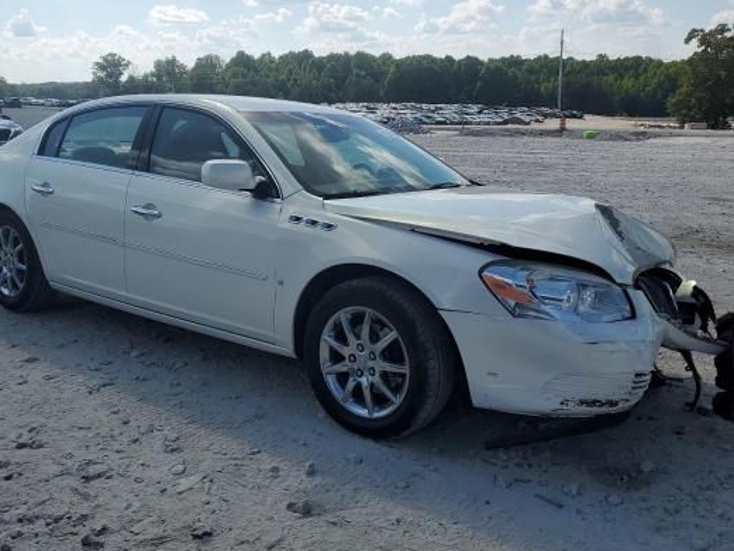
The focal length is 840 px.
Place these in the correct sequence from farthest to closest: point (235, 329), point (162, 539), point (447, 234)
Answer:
point (235, 329) → point (447, 234) → point (162, 539)

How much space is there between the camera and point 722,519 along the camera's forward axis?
11.2 ft

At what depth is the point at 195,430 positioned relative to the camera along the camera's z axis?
13.7ft

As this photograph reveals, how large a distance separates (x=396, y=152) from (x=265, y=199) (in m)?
1.16

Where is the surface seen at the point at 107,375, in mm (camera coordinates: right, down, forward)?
(-1516, 584, 4883)

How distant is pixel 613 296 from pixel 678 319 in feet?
2.45

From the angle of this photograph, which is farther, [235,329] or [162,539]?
[235,329]

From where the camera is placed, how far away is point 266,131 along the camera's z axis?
4718mm

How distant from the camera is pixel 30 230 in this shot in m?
5.70

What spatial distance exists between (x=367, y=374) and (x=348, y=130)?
1.82 m

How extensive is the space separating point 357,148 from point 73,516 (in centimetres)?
265

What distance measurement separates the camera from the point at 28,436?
13.2 feet

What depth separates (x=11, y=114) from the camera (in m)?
53.4

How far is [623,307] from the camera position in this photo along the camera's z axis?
145 inches

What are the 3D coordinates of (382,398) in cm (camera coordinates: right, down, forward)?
(7, 59, 404)

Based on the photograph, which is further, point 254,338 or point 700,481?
point 254,338

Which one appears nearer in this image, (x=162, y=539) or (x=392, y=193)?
(x=162, y=539)

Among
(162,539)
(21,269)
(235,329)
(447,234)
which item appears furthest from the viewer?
(21,269)

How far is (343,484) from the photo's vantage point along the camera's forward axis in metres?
3.64

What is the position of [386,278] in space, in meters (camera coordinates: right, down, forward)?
(0.09, 0.01, 3.98)

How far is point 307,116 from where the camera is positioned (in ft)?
16.9

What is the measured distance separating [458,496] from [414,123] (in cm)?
7229

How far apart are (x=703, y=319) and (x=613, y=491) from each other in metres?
1.28
